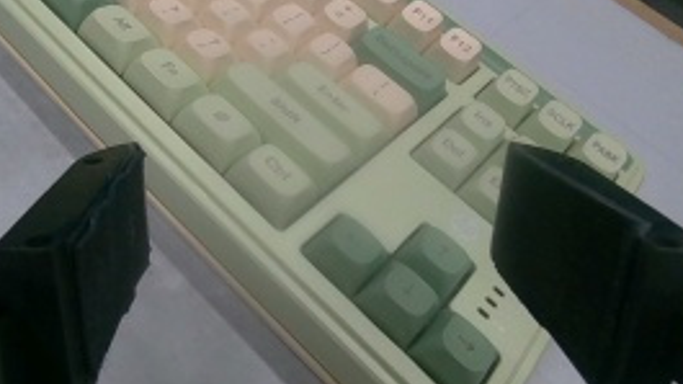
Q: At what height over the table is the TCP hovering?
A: I'd estimate 0.062 metres.
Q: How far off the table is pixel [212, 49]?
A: It's 0.030 metres up.
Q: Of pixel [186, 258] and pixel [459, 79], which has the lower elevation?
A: Pixel [186, 258] is lower.
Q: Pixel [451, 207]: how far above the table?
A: It's 0.025 metres up.
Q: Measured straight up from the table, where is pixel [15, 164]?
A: Its height is 0.000 metres.
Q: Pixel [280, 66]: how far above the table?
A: It's 0.027 metres up.
